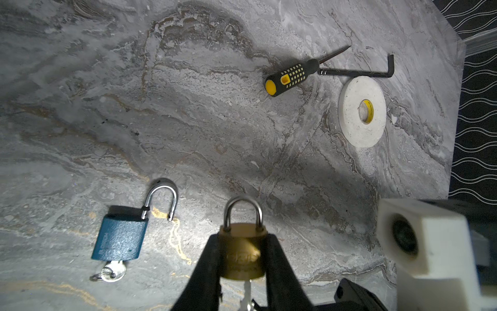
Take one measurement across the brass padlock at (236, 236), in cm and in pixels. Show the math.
True size ~ 2.3 cm
Edge pixels: (218, 236), (264, 238)
Size in pixels = sqrt((264 - 218)**2 + (238 - 236)**2) = 46 px
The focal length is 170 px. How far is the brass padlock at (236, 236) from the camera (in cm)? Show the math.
Depth = focal length * true size / size in pixels = 170 * 2.3 / 46 = 8.5 cm
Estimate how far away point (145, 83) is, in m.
0.179
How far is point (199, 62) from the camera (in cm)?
20.1
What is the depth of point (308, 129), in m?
0.268
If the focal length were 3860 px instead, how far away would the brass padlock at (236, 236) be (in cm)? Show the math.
Depth = focal length * true size / size in pixels = 3860 * 2.3 / 46 = 193.0 cm
